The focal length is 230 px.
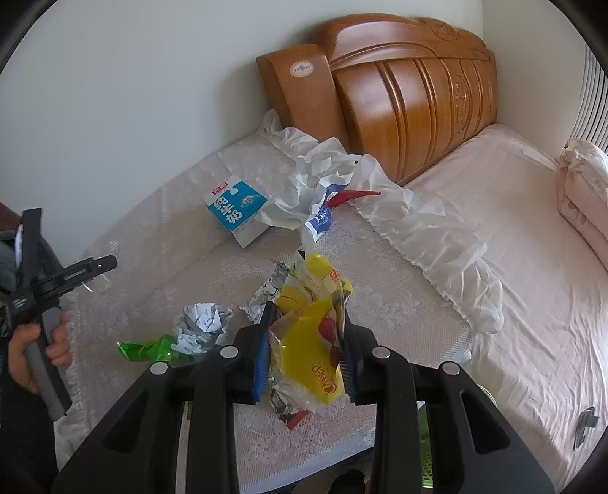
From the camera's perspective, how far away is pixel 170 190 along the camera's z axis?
17.96 inches

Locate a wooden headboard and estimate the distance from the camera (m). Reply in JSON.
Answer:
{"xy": [410, 98], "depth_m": 0.527}

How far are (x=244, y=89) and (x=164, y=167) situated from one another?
0.859 feet

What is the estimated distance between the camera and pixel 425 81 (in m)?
0.527

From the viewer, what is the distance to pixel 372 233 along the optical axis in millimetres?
290

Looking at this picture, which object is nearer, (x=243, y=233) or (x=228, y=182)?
(x=243, y=233)

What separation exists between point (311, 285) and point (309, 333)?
2.5 cm

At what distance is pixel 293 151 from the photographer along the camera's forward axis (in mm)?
422

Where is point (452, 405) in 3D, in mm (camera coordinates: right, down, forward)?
(42, 44, 45)

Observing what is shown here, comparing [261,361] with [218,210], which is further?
[218,210]

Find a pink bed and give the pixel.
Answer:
[532, 243]

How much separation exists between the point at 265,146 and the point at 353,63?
0.311 m

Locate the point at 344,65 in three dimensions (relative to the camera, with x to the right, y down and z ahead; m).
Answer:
(0.097, -0.437, 0.422)

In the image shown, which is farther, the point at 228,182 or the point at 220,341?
the point at 228,182

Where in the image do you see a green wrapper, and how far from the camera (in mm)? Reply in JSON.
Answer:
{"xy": [146, 350], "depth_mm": 204}

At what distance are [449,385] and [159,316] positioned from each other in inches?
13.29

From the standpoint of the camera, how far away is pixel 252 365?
0.071 m

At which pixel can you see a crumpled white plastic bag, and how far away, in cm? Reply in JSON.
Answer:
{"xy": [308, 189], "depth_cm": 25.5}

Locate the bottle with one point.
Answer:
(101, 281)

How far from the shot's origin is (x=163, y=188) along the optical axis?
0.469 m

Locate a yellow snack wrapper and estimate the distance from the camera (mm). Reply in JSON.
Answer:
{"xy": [311, 342], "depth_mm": 98}

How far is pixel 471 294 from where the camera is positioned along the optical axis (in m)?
0.212

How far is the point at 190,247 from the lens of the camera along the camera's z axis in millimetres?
337
